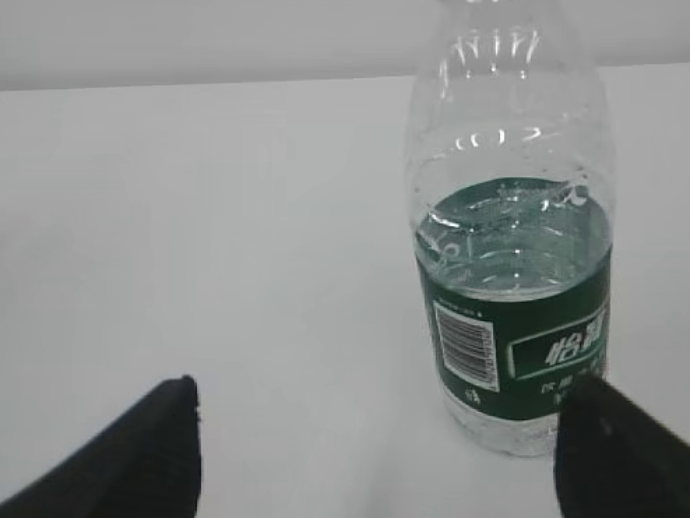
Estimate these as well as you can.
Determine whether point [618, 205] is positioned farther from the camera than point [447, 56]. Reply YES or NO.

NO

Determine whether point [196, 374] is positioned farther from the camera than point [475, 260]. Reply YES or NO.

YES

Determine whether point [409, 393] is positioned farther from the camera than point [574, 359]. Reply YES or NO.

YES

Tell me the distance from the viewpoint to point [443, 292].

202 mm

